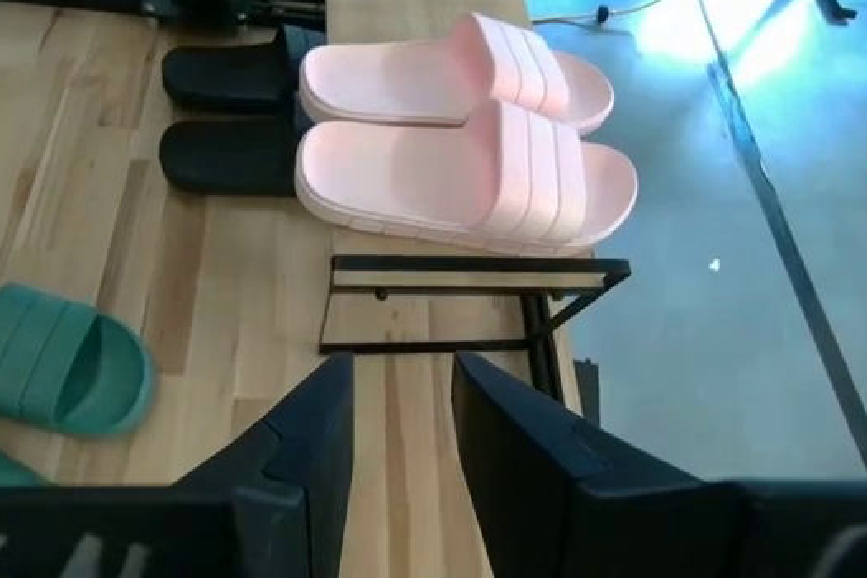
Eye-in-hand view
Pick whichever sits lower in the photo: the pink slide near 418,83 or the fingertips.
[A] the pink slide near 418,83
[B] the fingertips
B
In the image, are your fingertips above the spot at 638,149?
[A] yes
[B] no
B
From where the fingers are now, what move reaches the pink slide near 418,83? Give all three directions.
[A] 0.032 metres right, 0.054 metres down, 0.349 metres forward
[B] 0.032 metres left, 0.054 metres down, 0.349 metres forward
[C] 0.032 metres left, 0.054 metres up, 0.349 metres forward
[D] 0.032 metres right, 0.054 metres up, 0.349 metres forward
D
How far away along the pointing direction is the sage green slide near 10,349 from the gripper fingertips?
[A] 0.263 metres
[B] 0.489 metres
A
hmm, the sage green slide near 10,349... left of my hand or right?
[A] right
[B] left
B
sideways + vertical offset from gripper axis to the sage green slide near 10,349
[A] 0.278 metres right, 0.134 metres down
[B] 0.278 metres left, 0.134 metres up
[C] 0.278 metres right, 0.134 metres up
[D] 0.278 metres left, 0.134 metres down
D
